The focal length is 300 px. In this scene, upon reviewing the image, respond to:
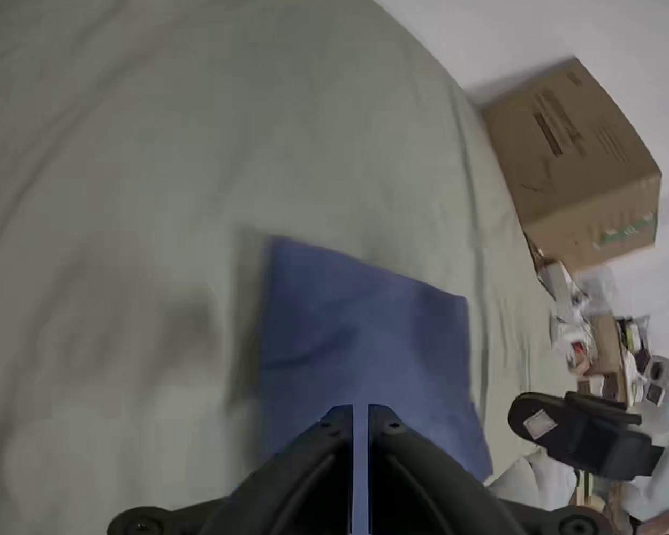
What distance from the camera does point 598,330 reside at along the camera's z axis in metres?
1.26

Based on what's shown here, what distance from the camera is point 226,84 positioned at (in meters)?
0.22

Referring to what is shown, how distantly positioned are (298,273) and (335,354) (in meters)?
0.06

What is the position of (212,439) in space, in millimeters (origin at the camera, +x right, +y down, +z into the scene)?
(-66, 89, 135)

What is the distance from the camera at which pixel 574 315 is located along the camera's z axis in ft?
2.74

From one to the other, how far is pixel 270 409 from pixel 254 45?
13.18 inches

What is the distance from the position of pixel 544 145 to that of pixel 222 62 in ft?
3.32

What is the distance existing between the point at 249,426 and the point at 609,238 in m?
1.21

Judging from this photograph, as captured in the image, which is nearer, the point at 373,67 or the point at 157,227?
the point at 157,227

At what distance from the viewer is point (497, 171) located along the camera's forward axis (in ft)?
2.64

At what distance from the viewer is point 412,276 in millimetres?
302

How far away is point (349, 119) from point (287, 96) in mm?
84

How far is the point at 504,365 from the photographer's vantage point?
0.39 meters

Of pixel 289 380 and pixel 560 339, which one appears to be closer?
pixel 289 380

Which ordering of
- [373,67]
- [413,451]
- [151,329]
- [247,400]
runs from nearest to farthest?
1. [413,451]
2. [151,329]
3. [247,400]
4. [373,67]

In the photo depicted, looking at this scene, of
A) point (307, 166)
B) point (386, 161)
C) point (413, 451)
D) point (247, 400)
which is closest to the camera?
point (413, 451)

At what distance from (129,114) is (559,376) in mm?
986

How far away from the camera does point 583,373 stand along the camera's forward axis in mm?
992

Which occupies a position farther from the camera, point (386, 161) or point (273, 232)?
point (386, 161)

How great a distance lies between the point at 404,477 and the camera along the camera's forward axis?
0.208ft

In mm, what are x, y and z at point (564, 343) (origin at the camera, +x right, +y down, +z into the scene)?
(772, 251, 805)

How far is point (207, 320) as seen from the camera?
6.22 inches

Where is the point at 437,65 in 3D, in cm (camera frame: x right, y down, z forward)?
(32.9, -68.9, 84.2)
